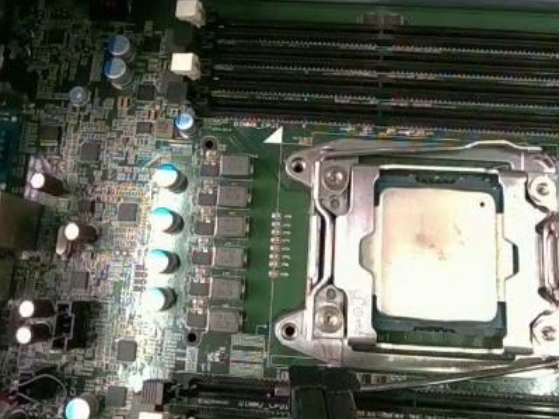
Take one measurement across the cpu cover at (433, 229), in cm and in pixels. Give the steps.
Physical span ≈ 7.6 cm
Opposite edges: (433, 145), (433, 374)
Span in pixels = 374 − 145 = 229 px
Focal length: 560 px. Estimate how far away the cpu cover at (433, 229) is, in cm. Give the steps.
Distance from the camera = focal length × physical span ÷ span in pixels = 560 × 7.6 ÷ 229 = 18.6 cm
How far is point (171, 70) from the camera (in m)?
0.192
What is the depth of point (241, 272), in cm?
18.8
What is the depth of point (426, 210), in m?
0.182
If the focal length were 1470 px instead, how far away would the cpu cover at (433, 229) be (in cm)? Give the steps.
Distance from the camera = focal length × physical span ÷ span in pixels = 1470 × 7.6 ÷ 229 = 48.8 cm
